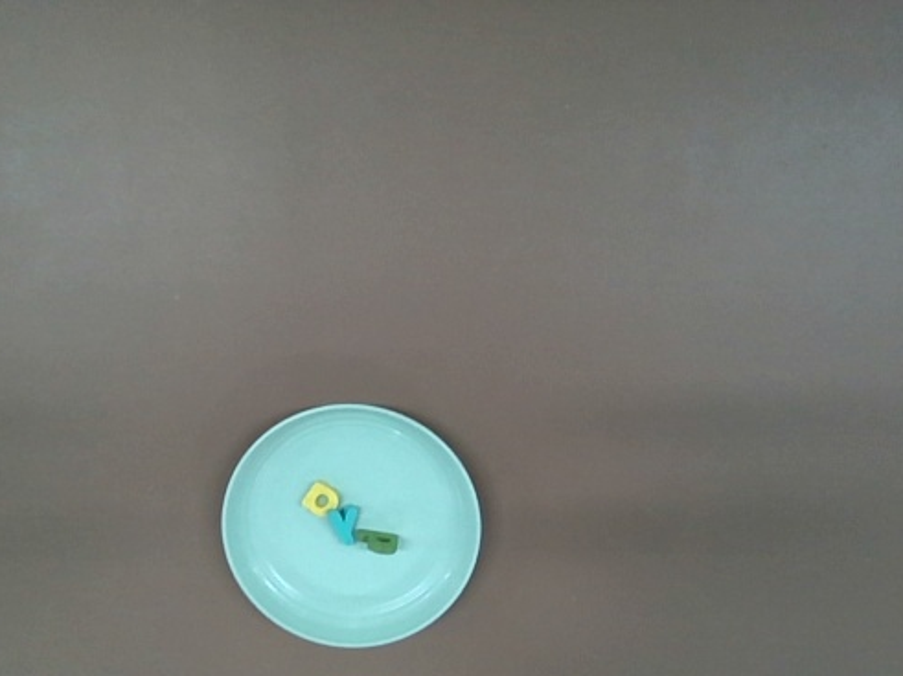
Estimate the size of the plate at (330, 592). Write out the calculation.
True size ≈ 19.9 cm
Edge pixels: (223, 526), (480, 526)
Apparent size = 480 - 223 = 257 px
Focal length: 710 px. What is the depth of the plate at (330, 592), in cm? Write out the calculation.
Depth = focal length * true size / apparent size = 710 * 19.9 / 257 = 55.0 cm
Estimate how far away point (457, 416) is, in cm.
54.7
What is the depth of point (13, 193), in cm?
52.2
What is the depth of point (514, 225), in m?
0.511
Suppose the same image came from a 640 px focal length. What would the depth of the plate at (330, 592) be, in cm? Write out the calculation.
Depth = focal length * true size / apparent size = 640 * 19.9 / 257 = 49.6 cm
